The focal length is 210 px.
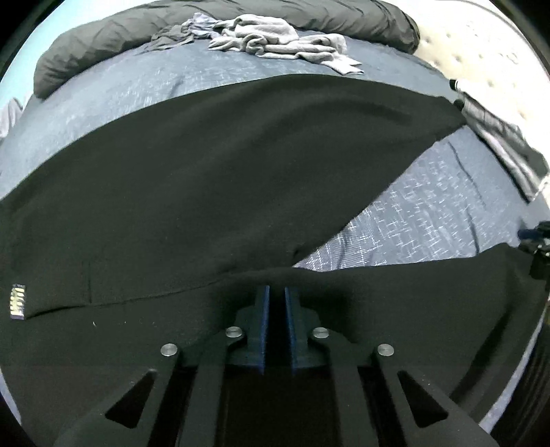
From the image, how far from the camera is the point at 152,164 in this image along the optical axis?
155 millimetres

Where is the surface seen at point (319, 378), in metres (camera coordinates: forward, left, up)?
(0.062, -0.015, -0.051)

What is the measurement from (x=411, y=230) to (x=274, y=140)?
14.9 cm

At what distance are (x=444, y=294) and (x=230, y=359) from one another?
0.513 feet

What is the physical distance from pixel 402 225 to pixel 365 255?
57 mm

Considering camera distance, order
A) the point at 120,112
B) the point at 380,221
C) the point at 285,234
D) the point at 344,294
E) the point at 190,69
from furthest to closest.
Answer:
the point at 190,69 → the point at 120,112 → the point at 380,221 → the point at 285,234 → the point at 344,294

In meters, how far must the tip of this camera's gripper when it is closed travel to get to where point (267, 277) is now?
0.01

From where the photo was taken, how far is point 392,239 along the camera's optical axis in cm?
16.2

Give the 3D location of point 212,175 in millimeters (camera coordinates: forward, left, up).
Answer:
(151, 48, 45)

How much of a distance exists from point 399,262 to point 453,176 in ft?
0.66

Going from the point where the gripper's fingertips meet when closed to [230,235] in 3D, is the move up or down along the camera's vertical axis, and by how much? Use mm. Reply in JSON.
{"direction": "up", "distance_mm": 34}

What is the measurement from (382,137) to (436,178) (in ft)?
0.32

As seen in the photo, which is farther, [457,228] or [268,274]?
[457,228]

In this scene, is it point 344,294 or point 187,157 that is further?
point 187,157

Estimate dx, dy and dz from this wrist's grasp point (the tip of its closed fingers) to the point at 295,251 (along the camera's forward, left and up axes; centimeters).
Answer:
(1.2, -1.4, 2.4)

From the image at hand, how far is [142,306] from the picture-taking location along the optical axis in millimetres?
108

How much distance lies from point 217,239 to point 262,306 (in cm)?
5.9

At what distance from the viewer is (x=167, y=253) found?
0.13 metres

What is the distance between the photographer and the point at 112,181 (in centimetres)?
14.4

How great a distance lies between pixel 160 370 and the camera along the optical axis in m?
0.05

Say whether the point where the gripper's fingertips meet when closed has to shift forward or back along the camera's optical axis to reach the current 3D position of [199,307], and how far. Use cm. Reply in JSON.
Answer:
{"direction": "back", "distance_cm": 1.9}

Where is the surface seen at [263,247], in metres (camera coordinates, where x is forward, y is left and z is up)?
(0.138, 0.008, -0.008)

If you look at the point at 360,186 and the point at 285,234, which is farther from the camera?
the point at 360,186

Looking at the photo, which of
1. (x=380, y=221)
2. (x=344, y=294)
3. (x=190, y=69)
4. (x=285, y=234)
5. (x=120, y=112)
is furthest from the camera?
(x=190, y=69)

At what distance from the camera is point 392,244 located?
160 millimetres

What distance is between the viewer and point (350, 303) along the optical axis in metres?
0.12

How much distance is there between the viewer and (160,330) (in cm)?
10.1
